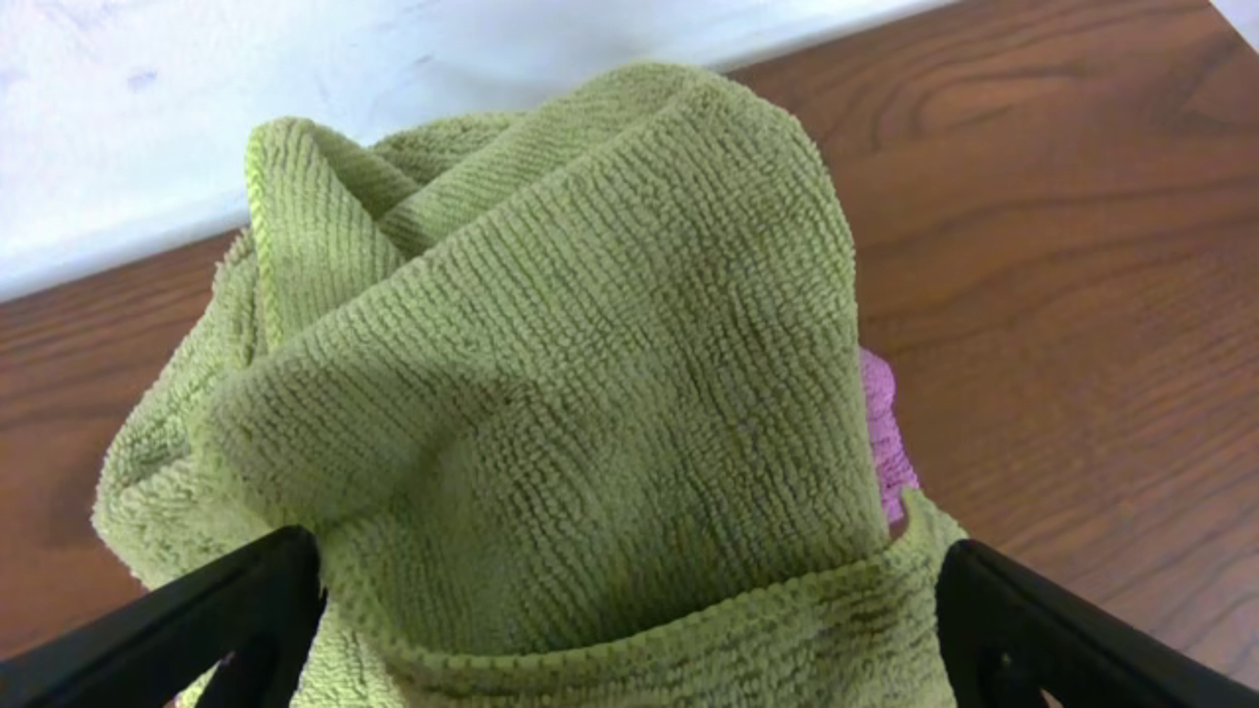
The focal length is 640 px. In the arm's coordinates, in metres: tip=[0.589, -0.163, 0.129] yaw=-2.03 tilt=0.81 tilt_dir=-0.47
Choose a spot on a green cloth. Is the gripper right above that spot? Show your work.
Green cloth: at (514, 376)
Spot straight below the gripper: (622, 585)
Gap right in the image ≈ -0.016 m
Gap up in the image ≈ 0.027 m
Image right, in the arm's axes = (cos(yaw), sin(yaw)) = (cos(-2.03), sin(-2.03)) = (-0.443, -0.896)
Image up, in the arm's axes = (-sin(yaw), cos(yaw)) = (0.896, -0.443)
Move = gap right × image right + gap up × image up = -0.016 × (-0.443, -0.896) + 0.027 × (0.896, -0.443) = (0.031, 0.002) m
New position = tip + move = (0.589, -0.163) + (0.031, 0.002) = (0.620, -0.161) m
Distance to move = √(0.031² + 0.002²) = 0.031 m
Lined up (within 0.02 m)? 0.031 ≥ 0.02, so no
